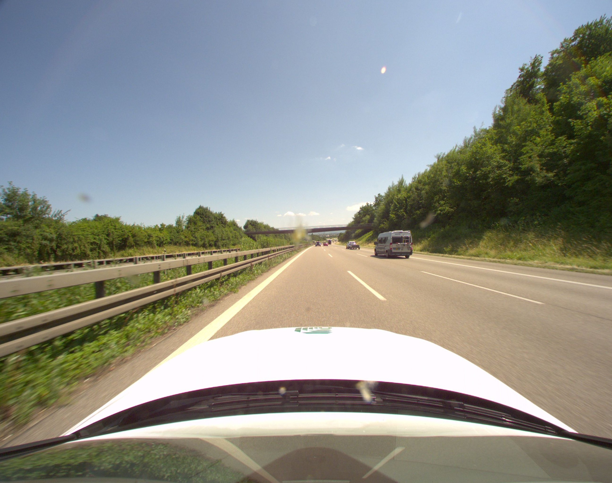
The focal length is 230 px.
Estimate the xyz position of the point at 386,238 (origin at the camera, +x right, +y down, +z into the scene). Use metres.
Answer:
(7.21, -0.16, 21.55)

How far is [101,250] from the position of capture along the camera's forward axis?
88.8ft

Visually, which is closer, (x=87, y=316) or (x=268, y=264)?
(x=87, y=316)

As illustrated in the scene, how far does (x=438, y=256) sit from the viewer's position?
21.3m

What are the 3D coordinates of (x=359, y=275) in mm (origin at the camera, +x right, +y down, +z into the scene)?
(2135, 1547, 10038)

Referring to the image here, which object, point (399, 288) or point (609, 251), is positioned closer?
point (399, 288)

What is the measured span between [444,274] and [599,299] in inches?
182

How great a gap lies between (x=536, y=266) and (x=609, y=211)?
8.77m

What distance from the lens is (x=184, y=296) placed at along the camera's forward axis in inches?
226

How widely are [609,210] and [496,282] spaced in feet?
51.8

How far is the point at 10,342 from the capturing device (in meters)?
2.31

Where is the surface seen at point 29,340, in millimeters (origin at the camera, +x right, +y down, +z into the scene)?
(-2990, 1055, 2442)

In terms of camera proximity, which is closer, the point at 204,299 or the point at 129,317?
the point at 129,317

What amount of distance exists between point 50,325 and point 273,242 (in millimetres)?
16347

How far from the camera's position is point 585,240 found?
1478cm

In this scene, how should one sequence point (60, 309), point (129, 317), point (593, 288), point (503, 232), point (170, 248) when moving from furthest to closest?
point (170, 248) → point (503, 232) → point (593, 288) → point (129, 317) → point (60, 309)

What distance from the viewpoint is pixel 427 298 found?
593 cm

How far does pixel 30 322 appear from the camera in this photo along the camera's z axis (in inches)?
96.7

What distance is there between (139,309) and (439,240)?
34964 mm

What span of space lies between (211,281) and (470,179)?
1212 inches

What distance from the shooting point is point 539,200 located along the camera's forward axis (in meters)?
20.9

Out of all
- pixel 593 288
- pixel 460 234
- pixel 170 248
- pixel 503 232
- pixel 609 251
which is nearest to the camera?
pixel 593 288

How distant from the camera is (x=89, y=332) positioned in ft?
10.9
